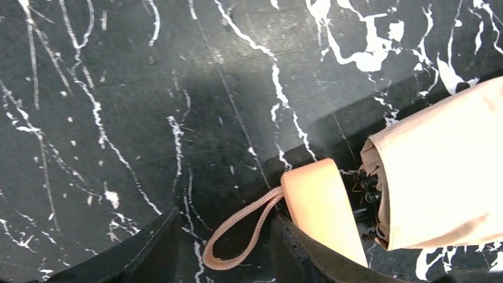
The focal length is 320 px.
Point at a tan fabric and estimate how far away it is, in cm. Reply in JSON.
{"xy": [453, 160], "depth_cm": 10.8}
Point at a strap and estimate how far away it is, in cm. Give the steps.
Pixel: (217, 264)
Edges: (212, 268), (271, 190)
Span in the image = sqrt((271 - 212)^2 + (268 - 190)^2) = 98 px
Real span ≈ 4.9 cm
Depth = focal length * real span / span in the image = 320 * 4.9 / 98 = 16.0 cm
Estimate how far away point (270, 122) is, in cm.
14.1
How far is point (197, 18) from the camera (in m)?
0.130
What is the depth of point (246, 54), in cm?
13.4
